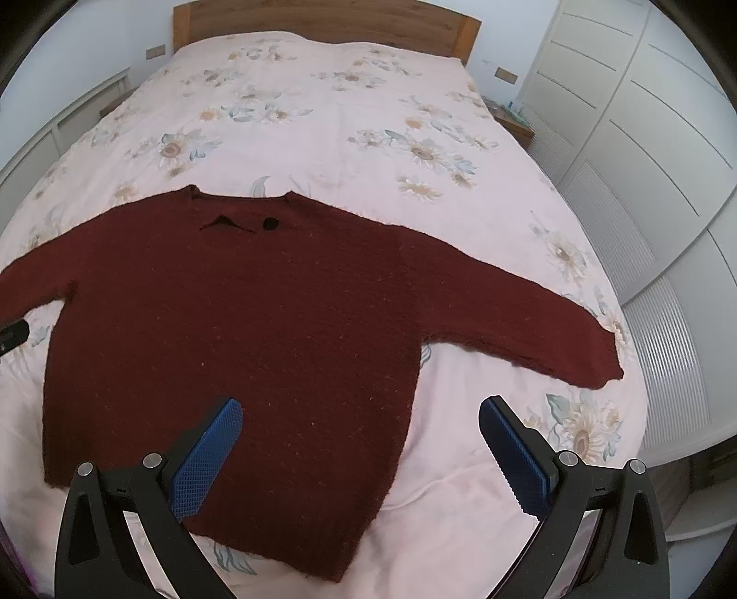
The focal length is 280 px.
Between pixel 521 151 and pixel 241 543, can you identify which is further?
pixel 521 151

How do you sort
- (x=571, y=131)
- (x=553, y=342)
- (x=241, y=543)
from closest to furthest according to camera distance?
1. (x=241, y=543)
2. (x=553, y=342)
3. (x=571, y=131)

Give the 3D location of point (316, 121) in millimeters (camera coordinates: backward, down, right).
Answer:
(-557, -458, -112)

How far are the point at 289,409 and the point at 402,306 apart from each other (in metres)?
0.171

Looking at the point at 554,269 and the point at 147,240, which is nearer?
the point at 147,240

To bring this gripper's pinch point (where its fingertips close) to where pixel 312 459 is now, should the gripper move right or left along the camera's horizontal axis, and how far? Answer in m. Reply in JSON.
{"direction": "left", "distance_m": 0.049}

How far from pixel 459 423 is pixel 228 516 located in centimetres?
26.0

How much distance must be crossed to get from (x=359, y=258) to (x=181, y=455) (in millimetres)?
309

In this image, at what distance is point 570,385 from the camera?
1.097 feet

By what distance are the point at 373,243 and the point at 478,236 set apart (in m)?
0.200

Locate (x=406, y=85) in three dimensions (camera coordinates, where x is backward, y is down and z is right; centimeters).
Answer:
(-84.7, -91.1, 17.1)

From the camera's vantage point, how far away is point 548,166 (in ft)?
4.232

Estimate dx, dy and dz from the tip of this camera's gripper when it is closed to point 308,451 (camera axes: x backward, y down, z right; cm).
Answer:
(-11.3, 9.3, -5.3)

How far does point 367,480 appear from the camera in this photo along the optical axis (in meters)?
0.238

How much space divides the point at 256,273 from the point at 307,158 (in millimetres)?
281

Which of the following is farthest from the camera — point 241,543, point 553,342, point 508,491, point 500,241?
point 500,241

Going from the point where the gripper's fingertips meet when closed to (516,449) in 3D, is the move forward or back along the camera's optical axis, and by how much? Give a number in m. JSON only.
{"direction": "back", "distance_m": 0.056}

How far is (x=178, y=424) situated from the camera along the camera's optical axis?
0.222 m

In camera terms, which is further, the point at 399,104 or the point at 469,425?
the point at 399,104

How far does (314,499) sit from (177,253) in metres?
0.336

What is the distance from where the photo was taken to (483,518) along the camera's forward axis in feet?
0.761

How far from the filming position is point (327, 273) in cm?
33.4

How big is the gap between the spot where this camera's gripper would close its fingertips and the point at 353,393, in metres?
0.155

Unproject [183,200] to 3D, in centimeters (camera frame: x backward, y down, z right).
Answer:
(-35.0, -17.7, -28.0)

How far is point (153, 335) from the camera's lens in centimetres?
25.8

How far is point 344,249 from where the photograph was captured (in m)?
0.354

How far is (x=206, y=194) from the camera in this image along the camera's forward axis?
1.199 ft
